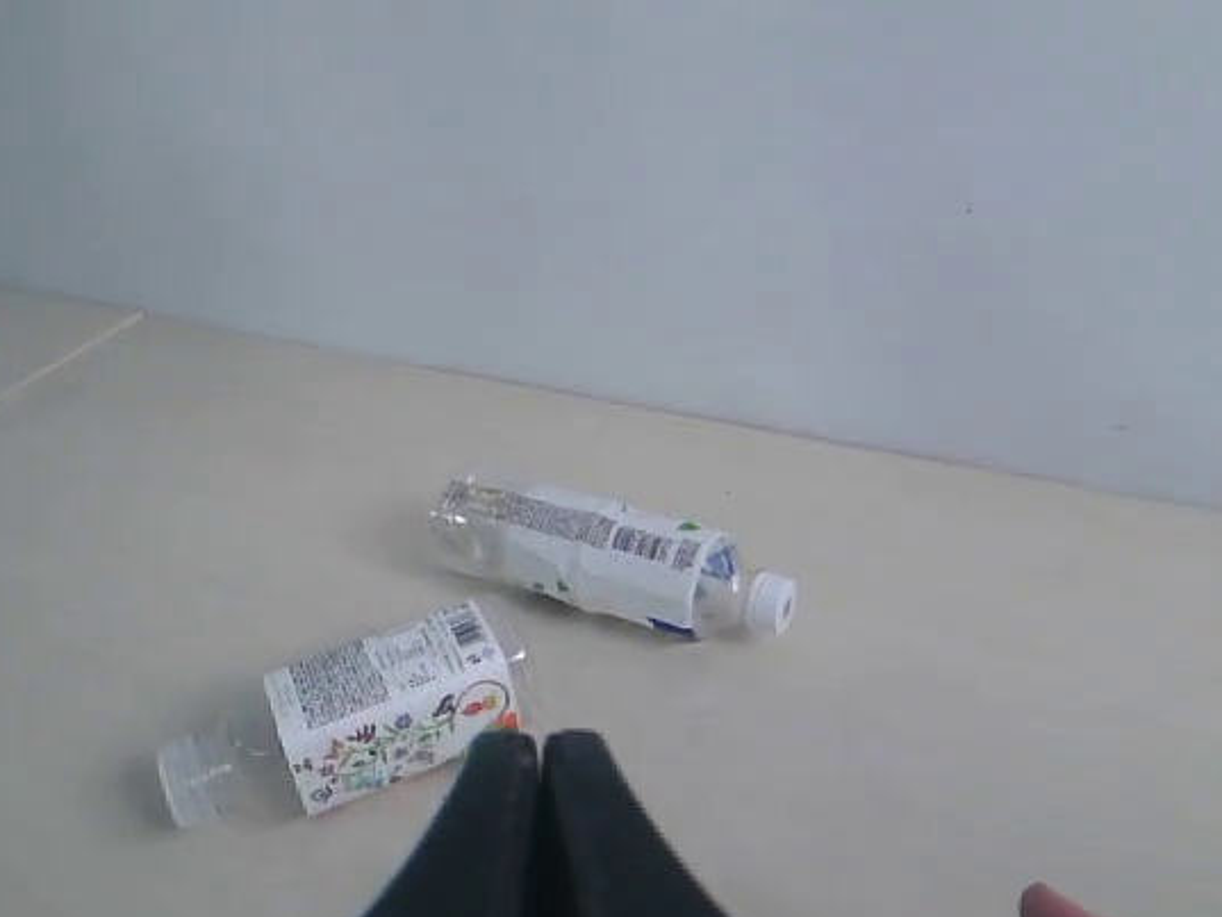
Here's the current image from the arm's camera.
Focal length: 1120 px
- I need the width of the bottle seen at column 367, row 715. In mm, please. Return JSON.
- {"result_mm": 71}
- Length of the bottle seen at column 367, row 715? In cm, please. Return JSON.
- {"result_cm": 18.0}
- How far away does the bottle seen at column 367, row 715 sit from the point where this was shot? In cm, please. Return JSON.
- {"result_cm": 52.4}
